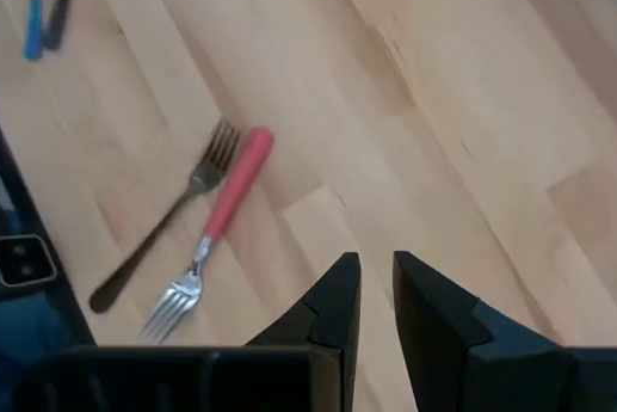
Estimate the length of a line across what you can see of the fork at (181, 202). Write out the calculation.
Actual size ≈ 19.2 cm
Edges: (101, 312), (236, 129)
Apparent size = √((236 - 101)² + (312 - 129)²) = 227 px
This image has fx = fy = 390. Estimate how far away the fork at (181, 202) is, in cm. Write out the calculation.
Distance = focal length · actual size / apparent size = 390 · 19.2 / 227 = 33.0 cm
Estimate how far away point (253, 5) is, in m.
0.323
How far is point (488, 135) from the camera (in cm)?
28.7
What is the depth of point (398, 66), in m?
0.301
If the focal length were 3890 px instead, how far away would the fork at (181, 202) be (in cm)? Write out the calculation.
Distance = focal length · actual size / apparent size = 3890 · 19.2 / 227 = 329.0 cm
